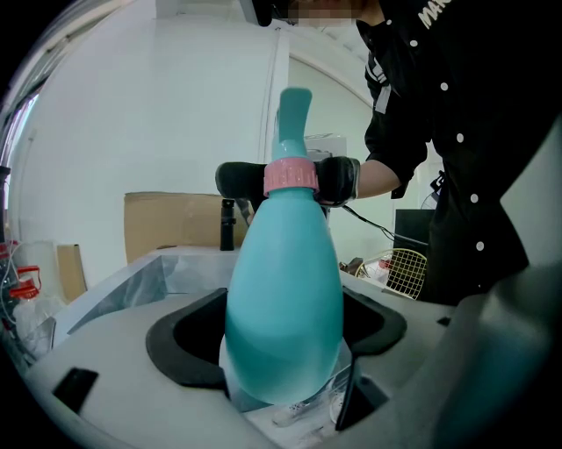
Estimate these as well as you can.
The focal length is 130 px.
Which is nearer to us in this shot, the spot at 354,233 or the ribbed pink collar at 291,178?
the ribbed pink collar at 291,178

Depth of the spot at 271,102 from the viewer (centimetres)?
57 centimetres

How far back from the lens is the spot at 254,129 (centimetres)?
56 centimetres

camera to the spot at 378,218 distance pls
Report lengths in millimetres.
1262 millimetres

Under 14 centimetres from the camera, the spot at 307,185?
yes

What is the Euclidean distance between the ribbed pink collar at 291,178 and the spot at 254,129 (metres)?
0.67 metres

